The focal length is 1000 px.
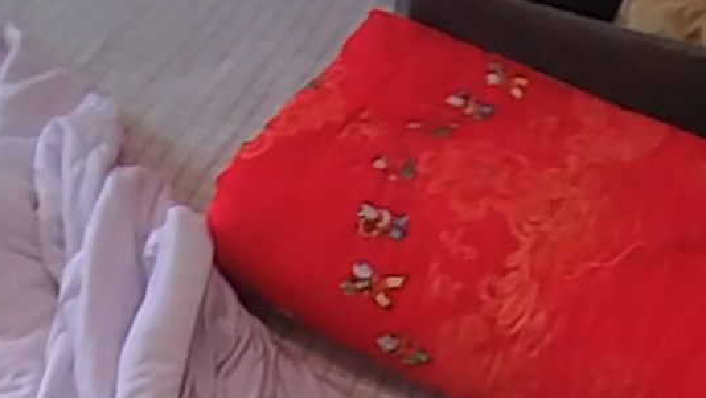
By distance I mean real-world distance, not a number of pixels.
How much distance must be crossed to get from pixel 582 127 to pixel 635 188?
123 millimetres

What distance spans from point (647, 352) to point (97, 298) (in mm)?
462

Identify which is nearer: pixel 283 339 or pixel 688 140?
pixel 283 339

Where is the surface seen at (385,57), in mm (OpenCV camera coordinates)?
(33, -146, 1043)

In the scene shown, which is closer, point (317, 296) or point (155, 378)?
point (155, 378)

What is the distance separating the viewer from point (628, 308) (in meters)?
0.84

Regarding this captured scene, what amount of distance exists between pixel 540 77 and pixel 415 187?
9.29 inches

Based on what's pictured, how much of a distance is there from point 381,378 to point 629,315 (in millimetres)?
227

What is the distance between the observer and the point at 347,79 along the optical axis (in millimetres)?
1008

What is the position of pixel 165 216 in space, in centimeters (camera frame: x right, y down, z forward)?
(-17.3, 1.6, 91.7)

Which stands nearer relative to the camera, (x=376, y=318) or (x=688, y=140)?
(x=376, y=318)

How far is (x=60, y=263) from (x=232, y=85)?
38.6 centimetres

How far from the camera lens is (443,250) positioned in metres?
0.87

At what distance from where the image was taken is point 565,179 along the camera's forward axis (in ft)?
3.07

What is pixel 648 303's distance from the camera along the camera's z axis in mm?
846

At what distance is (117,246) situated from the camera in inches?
34.85

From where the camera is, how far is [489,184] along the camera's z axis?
2.999 feet

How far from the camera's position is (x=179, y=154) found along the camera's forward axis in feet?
3.57

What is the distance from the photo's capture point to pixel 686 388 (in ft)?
2.65

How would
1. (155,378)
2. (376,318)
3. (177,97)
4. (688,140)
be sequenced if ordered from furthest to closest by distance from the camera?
(177,97)
(688,140)
(376,318)
(155,378)

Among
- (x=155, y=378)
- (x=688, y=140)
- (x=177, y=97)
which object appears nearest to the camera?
(x=155, y=378)

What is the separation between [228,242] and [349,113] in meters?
0.19

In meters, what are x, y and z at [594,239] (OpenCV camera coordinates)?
(0.212, 0.036, 0.877)
